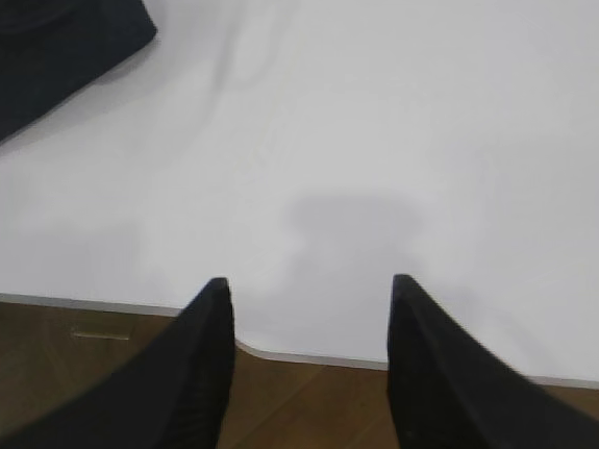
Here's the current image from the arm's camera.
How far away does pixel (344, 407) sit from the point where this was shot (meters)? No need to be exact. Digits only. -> 1.06
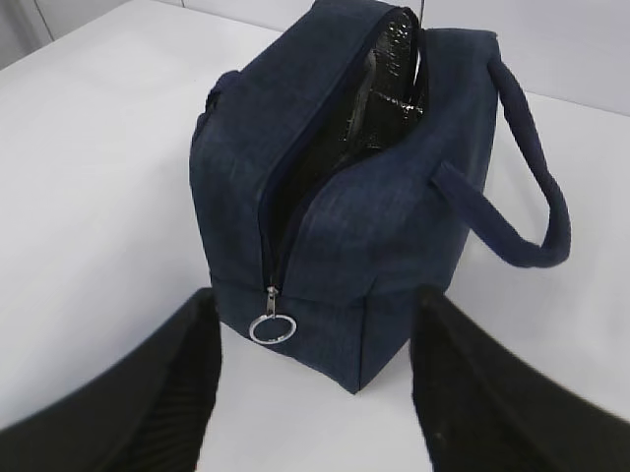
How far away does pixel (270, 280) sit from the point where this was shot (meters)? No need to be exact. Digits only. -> 0.27
